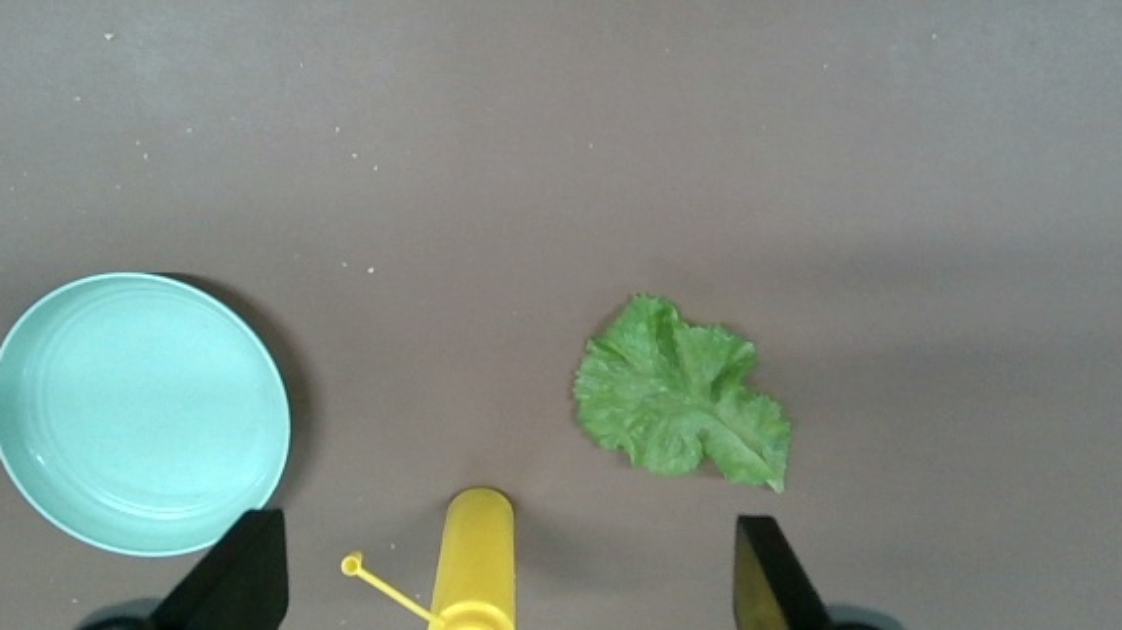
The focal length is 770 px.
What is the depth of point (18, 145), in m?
0.500
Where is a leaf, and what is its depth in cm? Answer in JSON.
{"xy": [662, 393], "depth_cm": 52.3}
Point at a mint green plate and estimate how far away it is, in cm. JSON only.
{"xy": [139, 413], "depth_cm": 52.6}
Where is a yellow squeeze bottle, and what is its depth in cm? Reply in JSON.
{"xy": [469, 617], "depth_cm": 40.5}
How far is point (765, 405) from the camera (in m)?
0.529
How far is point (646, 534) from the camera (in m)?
0.551
